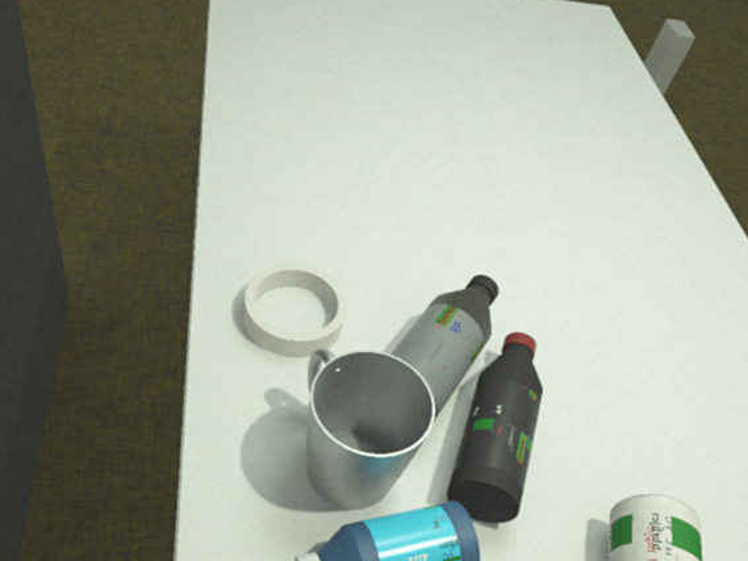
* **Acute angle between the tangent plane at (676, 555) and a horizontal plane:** 0°
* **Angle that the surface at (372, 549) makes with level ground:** 3°
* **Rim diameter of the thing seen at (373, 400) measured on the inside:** 8.6 centimeters
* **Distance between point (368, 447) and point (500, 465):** 11.2 centimeters
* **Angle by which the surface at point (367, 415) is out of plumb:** 6°
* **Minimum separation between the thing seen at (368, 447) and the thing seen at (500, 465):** 3.6 centimeters
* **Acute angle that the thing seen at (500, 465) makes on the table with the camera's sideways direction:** 72°
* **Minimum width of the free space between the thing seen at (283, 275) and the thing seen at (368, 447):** 4.8 centimeters
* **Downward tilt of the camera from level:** 46°
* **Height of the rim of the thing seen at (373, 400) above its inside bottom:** 9.6 centimeters
